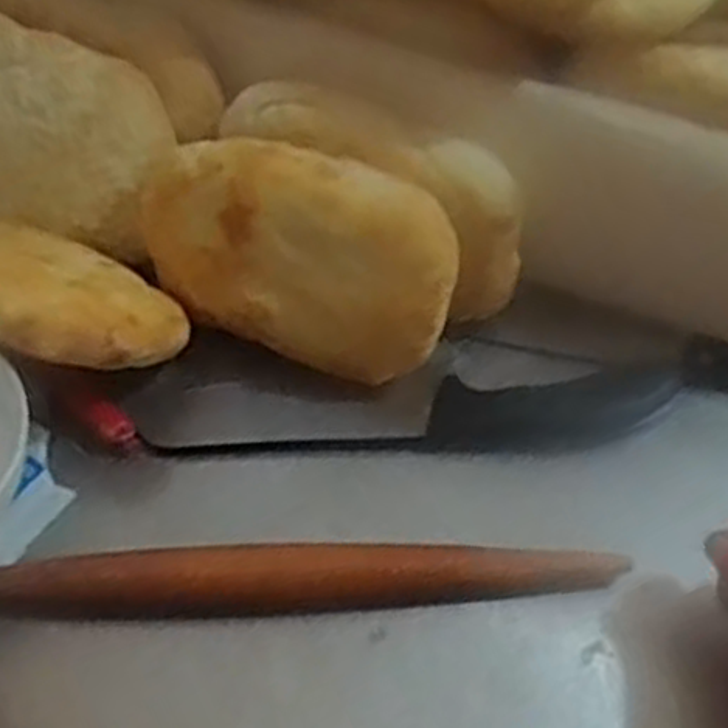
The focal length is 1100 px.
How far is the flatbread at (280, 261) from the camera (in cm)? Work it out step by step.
Endpoints: (143, 190), (448, 316)
Actual span ≈ 15.4 cm
Span in pixels = √((448 − 143)² + (316 − 190)²) = 330 px
Depth = focal length × actual span ÷ span in pixels = 1100 × 15.4 ÷ 330 = 51.3 cm
